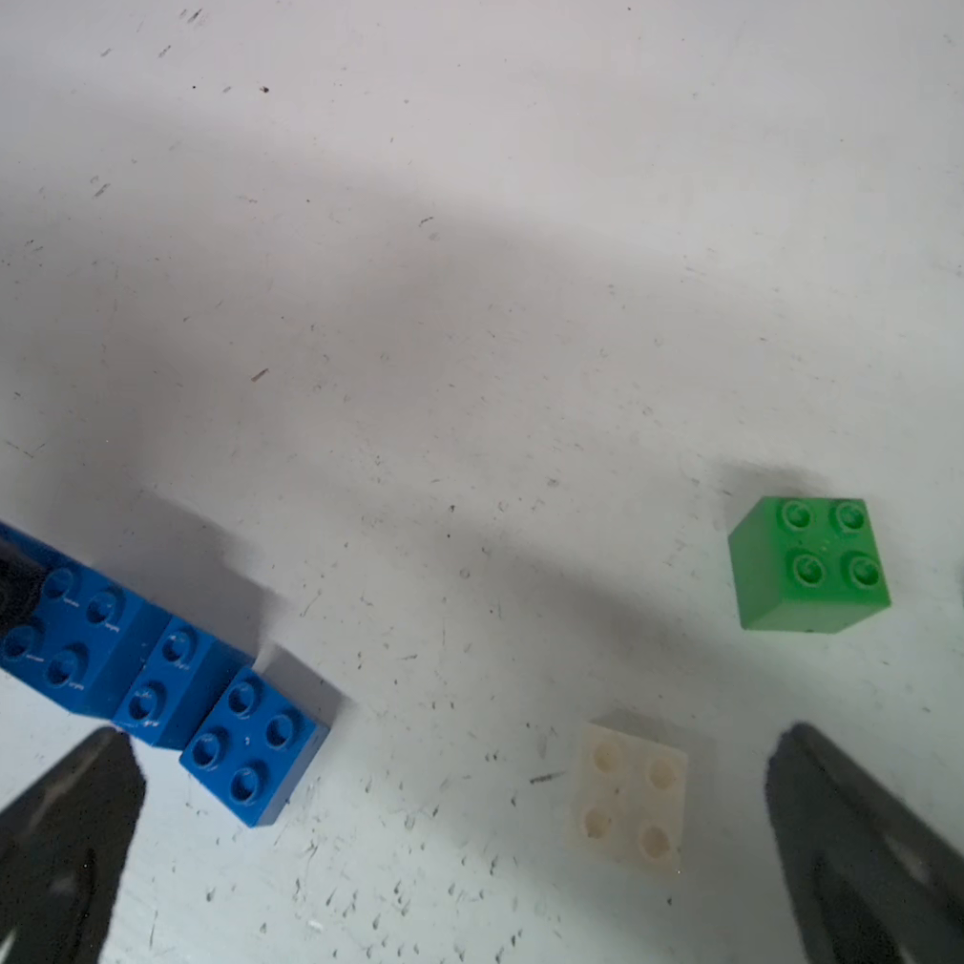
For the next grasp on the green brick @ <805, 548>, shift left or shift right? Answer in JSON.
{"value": "right"}
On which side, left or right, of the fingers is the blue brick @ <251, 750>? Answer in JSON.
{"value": "left"}
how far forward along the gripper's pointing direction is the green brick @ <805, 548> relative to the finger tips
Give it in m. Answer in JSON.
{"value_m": 0.097}
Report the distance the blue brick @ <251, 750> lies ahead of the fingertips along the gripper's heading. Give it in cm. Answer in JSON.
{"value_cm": 6.8}
